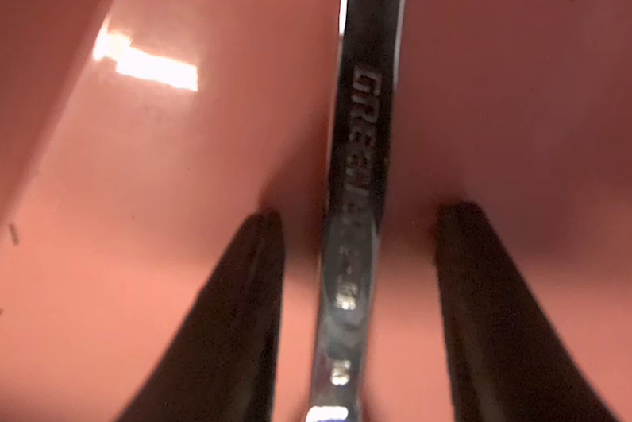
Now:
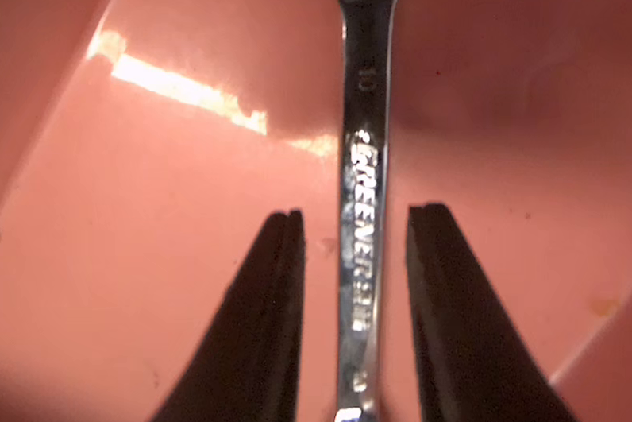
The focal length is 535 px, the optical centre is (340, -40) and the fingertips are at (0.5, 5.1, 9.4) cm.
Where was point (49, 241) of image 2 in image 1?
[68, 248]
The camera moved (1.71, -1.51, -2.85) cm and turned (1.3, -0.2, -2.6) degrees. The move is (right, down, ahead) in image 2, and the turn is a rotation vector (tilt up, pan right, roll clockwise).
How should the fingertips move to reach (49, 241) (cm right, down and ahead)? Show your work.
Match in image 1: (68, 248)
Lens distortion: small
Without the rotation = (68, 248) rotated by (-1.3, 0.2, 2.6) degrees = (54, 250)
Disparity in y = 250 - 241 = 9 px, too small to triangulate
Depth by eye: about 12.0 cm
Right of the camera: about -6.5 cm
Down from the camera: about 5.9 cm
From the fingertips = (right, down, depth) - fingertips = (-6.5, 5.9, 12.0) - (0.5, 5.1, 9.4) = (-7.0, 0.8, 2.6) cm
Would the fingertips close on that exact spot? no
